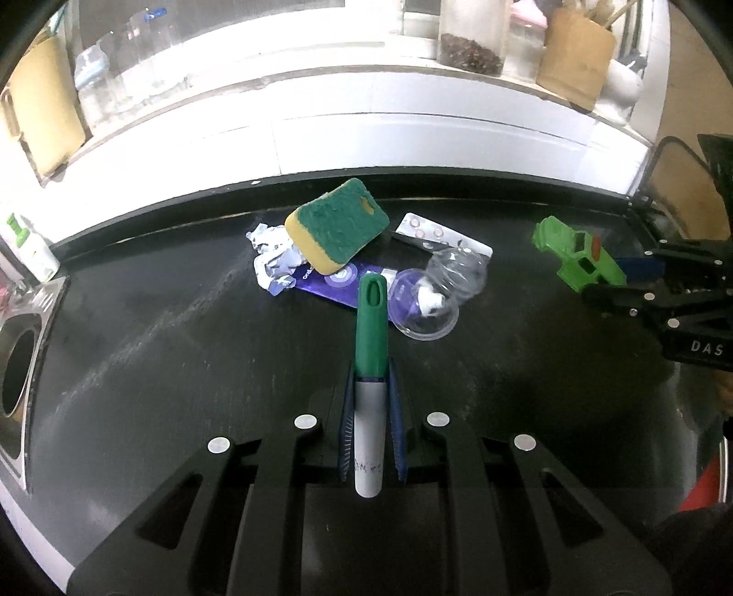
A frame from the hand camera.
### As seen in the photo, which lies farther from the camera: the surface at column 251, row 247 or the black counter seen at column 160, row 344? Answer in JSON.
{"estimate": "surface at column 251, row 247"}

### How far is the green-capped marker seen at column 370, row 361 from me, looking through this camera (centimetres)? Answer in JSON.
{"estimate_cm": 11.3}

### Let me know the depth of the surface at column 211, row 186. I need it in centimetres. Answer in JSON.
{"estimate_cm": 31.0}

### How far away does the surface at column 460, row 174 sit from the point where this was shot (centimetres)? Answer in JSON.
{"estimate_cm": 32.5}

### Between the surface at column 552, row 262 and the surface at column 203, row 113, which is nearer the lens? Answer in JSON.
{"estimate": "surface at column 203, row 113"}

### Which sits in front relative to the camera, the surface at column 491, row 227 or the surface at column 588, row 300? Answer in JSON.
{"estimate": "surface at column 588, row 300"}

